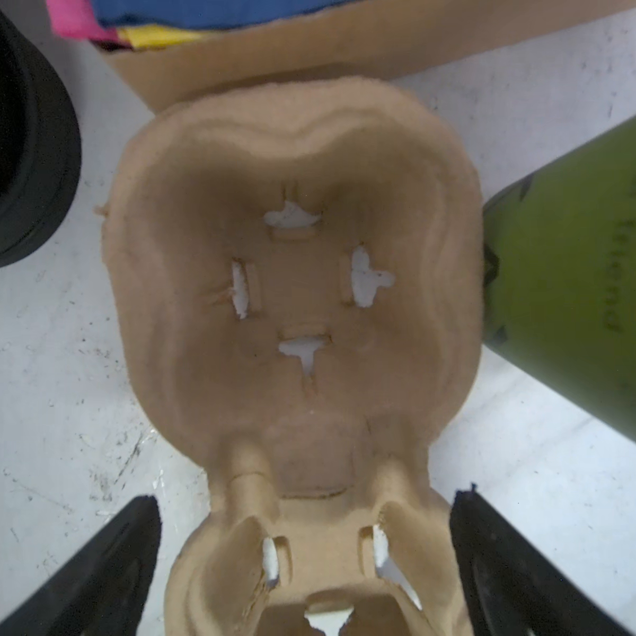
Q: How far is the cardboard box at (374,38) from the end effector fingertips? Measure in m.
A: about 0.127 m
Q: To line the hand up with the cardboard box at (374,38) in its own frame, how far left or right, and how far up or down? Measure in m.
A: right 0.020 m, up 0.108 m
